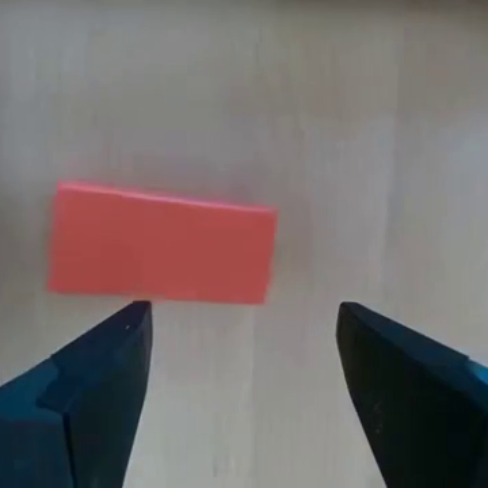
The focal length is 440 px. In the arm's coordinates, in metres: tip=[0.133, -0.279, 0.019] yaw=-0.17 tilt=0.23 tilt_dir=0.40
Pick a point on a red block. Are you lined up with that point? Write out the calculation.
Red block: pixel (161, 244)
Going straight down, the gripper lands at: (232, 293)
Error right in the picture: about -0.020 m
Error up in the picture: about 0.016 m
Picture right, in the arm's axes = (cos(yaw), sin(yaw)) = (cos(-0.17), sin(-0.17)) = (0.986, -0.169)
Picture up, in the arm's axes = (-sin(yaw), cos(yaw)) = (0.169, 0.986)
Move = error right * picture right + error up * picture up = -0.020 * (0.986, -0.169) + 0.016 * (0.169, 0.986) = (-0.017, 0.019) m
Goal = tip + move = (0.133, -0.279) + (-0.017, 0.019) = (0.116, -0.260) m
Length of the move = sqrt((-0.017)^2 + 0.019^2) = 0.025 m
Lined up (within 0.02 m)? 0.025 >= 0.02, so no
